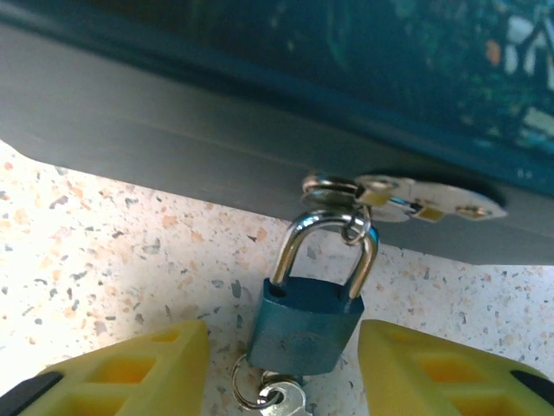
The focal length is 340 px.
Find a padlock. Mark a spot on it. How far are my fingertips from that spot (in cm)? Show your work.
Where the fingertips would meet: at (283, 337), depth ≈ 9.3 cm
Padlock: at (308, 316), depth ≈ 7.9 cm
Forward = object depth − fingertip depth = 7.9 − 9.3 = -1.4 cm
Right of the fingertips ≈ 0.6 cm
Down from the fingertips ≈ -1.0 cm
Straight-line distance = √(forward² + right² + down²) = √((-1.4)² + 0.6² + (-1.0)²) = 1.8 cm
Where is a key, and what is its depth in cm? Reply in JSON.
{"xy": [293, 403], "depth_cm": 9.9}
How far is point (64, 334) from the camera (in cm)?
8.7
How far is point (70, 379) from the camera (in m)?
0.063
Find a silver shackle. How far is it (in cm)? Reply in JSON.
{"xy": [338, 216], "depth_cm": 6.7}
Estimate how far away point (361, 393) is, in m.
0.108
